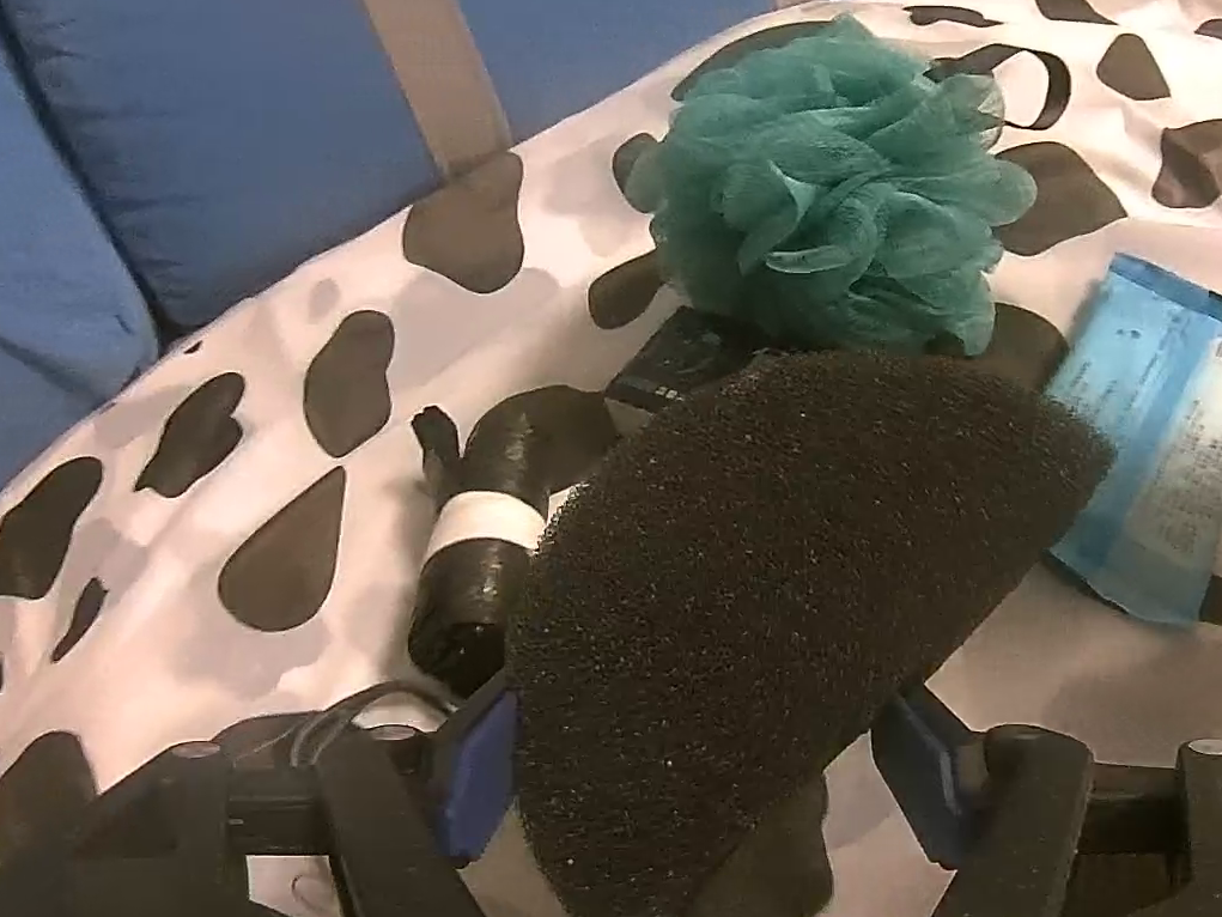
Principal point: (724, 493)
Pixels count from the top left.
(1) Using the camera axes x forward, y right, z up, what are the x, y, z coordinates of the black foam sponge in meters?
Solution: (0.139, 0.011, -0.010)
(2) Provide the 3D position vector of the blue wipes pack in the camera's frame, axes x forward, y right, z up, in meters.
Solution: (0.242, 0.140, 0.009)
